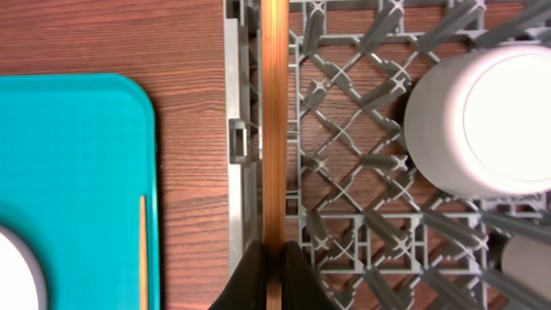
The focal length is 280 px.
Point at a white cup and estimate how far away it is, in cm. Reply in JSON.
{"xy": [482, 120], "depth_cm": 17.8}
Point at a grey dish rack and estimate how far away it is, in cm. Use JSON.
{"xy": [345, 129], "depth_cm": 26.7}
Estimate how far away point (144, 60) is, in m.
0.289
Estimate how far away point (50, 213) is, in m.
0.294
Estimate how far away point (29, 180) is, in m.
0.295
